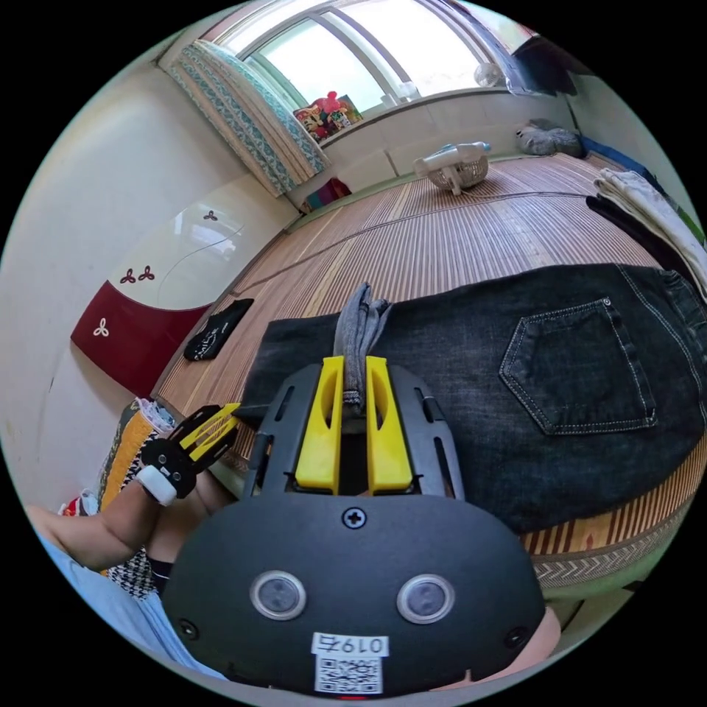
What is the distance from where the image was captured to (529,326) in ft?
0.817

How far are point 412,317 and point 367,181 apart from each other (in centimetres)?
231.7

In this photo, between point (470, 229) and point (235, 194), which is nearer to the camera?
point (470, 229)

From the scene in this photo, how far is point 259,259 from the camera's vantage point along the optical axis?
67.83 inches

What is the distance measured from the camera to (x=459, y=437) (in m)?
0.236

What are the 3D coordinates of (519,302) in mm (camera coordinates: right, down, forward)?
(268, -96, 272)

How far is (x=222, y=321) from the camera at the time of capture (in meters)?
1.106

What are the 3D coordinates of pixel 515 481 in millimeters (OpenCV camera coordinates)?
(175, 133, 166)

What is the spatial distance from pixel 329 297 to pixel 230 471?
1.900 ft

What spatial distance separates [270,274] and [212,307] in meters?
0.602

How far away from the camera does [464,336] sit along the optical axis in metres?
0.309

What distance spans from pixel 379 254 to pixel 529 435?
637mm

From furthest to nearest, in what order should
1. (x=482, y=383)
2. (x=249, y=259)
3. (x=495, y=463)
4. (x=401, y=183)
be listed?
(x=249, y=259) > (x=401, y=183) > (x=482, y=383) > (x=495, y=463)

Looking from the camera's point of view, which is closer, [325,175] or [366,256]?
[366,256]

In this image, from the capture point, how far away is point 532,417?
195 mm

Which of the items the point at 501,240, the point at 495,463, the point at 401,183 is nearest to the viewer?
the point at 495,463

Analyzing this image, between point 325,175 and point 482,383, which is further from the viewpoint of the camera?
point 325,175

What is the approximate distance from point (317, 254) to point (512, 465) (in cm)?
108.5

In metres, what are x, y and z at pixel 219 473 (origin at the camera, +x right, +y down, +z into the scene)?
(-0.421, 0.343, 0.495)

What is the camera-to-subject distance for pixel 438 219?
60.0 centimetres

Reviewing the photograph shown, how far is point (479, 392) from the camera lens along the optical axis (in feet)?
0.835

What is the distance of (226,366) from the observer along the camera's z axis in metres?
0.747

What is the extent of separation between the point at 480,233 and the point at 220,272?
6.059 ft
